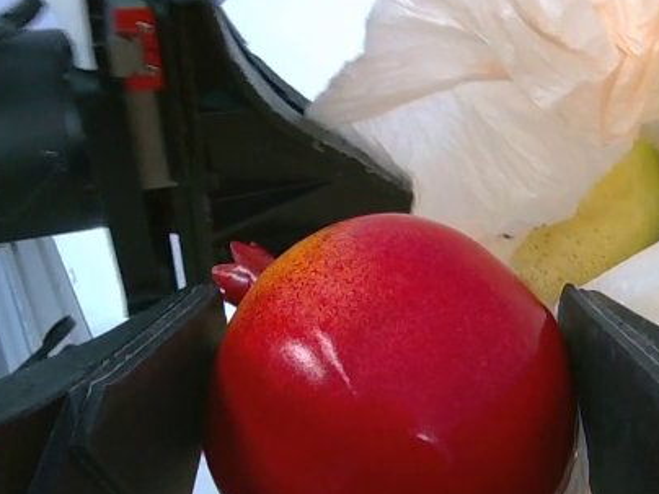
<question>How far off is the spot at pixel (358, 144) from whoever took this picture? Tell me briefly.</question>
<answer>Around 0.223 m.</answer>
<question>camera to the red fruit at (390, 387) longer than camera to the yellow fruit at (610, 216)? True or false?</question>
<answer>false</answer>
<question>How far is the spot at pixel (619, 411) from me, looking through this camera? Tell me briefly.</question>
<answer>Close to 0.108 m.</answer>
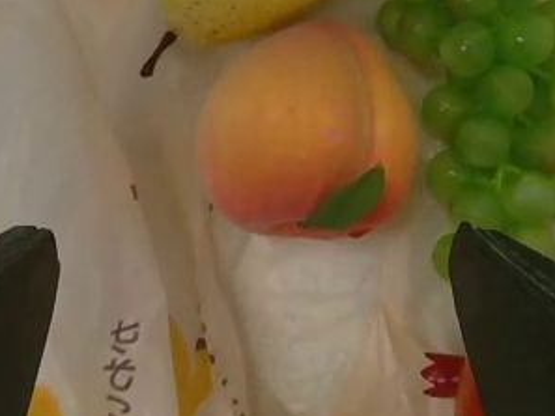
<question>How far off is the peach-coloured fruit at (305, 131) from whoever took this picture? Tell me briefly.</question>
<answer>Around 0.225 m.</answer>
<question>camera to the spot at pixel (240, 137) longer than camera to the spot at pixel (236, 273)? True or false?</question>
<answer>false</answer>
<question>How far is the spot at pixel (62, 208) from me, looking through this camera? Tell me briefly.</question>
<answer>Close to 0.223 m.</answer>
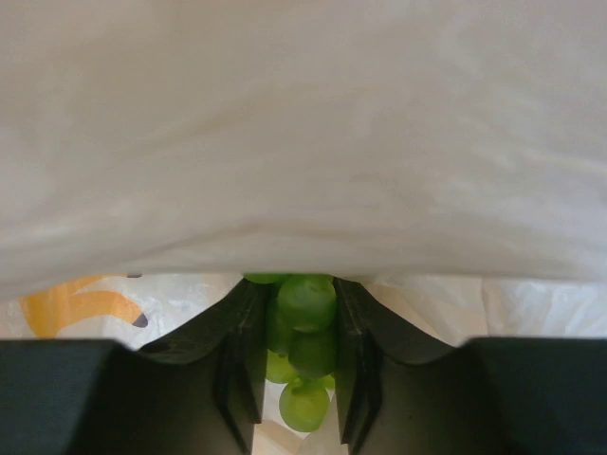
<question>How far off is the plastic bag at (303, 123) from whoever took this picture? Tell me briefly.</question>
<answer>Around 0.138 m.</answer>
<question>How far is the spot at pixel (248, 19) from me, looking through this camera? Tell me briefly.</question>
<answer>Close to 0.129 m.</answer>
